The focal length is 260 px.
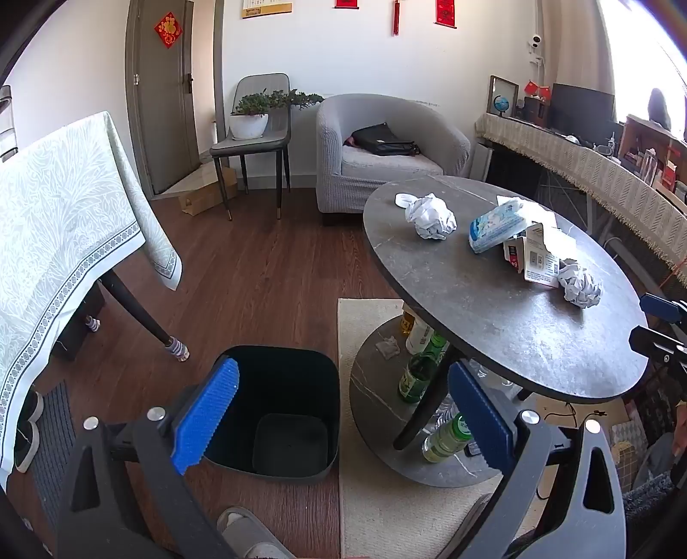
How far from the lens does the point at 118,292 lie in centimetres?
45.7

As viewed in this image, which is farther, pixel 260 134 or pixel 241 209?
pixel 241 209

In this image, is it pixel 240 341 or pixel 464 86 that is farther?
pixel 464 86

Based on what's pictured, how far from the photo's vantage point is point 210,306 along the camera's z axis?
88.4 cm

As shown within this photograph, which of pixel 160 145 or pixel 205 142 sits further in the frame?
pixel 205 142

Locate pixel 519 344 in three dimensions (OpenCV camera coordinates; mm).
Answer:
(139, 46, 168)

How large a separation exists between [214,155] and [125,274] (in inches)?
30.26

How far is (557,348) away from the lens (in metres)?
0.162

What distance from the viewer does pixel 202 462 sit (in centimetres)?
48.1

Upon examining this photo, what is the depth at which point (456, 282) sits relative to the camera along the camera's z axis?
22.2 cm

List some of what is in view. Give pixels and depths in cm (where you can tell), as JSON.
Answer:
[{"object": "tissue pack", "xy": [498, 225], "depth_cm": 22.9}, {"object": "black trash bin", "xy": [275, 408], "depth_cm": 59.2}, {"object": "round grey table", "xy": [536, 344], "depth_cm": 16.7}, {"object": "cream rug", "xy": [386, 516]}, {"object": "armchair", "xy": [386, 146], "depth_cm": 116.2}, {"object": "long draped counter", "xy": [601, 172]}]

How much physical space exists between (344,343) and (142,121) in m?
2.283

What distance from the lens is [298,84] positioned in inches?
49.83

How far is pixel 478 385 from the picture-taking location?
0.274ft

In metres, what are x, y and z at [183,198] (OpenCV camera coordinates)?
(-1.063, -0.580, 1.487)

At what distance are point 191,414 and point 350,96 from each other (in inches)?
64.26

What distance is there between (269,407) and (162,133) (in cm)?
241.3

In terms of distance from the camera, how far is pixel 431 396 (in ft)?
0.979
